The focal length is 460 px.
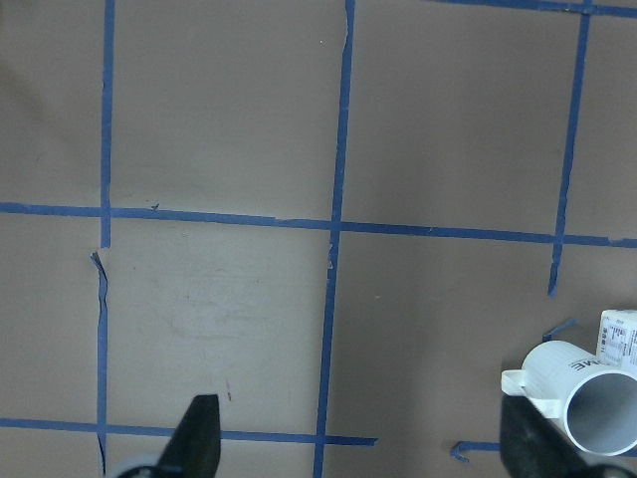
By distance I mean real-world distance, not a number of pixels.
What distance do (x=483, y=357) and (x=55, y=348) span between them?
464 millimetres

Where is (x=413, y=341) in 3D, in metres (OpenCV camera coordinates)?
(0.101, 0.109, 0.503)

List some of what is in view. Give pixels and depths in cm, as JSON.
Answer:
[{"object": "cup", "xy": [597, 409], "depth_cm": 47.0}]

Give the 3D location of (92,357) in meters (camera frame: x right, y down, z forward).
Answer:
(-0.247, 0.125, 0.496)

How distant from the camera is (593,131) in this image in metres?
0.48

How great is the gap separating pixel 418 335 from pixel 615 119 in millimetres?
307

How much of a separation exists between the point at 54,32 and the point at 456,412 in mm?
581

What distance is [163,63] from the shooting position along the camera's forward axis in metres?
0.47

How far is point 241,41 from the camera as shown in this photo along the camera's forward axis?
466 mm

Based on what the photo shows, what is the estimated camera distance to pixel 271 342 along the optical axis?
1.639 feet

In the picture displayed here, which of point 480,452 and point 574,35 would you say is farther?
point 480,452

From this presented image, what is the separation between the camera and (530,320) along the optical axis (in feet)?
1.66

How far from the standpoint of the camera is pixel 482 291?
499mm

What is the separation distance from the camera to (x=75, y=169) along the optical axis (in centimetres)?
47.6

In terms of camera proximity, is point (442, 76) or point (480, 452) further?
point (480, 452)

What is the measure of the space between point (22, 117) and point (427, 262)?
1.460 ft

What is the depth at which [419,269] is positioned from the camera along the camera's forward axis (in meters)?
0.49
